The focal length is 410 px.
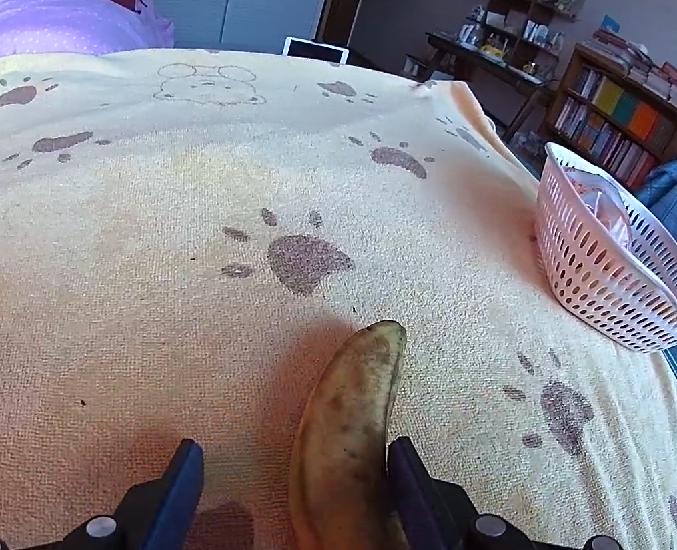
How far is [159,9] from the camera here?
2.740 metres

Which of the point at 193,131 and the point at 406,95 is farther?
the point at 406,95

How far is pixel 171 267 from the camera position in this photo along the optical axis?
0.567ft

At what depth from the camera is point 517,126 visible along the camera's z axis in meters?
2.176

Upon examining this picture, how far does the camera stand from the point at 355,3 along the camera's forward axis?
465.0cm

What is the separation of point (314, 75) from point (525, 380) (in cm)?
38.2

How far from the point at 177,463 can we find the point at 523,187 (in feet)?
1.310

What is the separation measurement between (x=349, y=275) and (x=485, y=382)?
0.279 ft

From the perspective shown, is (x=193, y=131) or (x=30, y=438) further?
(x=193, y=131)

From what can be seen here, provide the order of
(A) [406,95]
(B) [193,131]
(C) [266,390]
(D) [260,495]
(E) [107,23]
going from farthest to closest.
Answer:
1. (E) [107,23]
2. (A) [406,95]
3. (B) [193,131]
4. (C) [266,390]
5. (D) [260,495]

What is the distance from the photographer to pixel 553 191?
255 millimetres

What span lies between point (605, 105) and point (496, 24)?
4.134 ft

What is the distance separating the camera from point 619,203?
24.1cm

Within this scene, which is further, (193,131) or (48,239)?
(193,131)

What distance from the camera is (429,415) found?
0.159m

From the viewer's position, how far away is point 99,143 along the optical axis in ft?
0.712

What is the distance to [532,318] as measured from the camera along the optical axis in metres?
0.233

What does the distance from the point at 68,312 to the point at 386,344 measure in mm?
126

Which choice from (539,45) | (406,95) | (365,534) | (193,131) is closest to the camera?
(365,534)

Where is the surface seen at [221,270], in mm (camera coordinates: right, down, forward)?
(-53, -3, 182)

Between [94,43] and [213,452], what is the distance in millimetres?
969

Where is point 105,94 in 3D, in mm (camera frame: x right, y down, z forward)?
(-192, -165, 288)

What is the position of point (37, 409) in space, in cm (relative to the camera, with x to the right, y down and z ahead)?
(-10.3, 4.3, 10.8)
